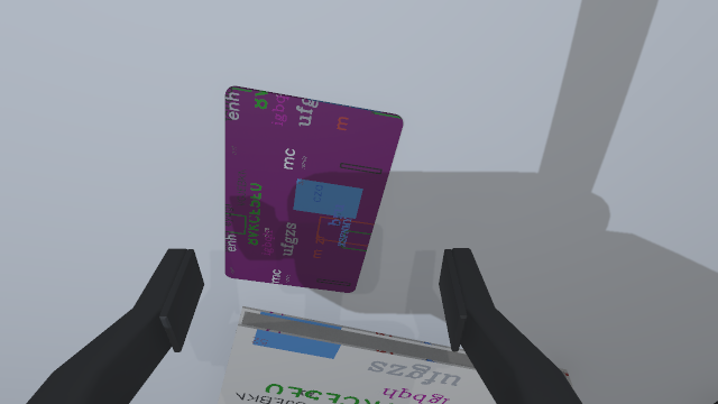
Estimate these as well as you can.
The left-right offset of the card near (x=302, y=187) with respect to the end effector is 0.3 inches to the left.
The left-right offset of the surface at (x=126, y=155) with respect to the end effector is 2.6 inches to the left.
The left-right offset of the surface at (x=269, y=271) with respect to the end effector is 1.0 inches to the left.
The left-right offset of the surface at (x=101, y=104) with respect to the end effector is 2.6 inches to the left.
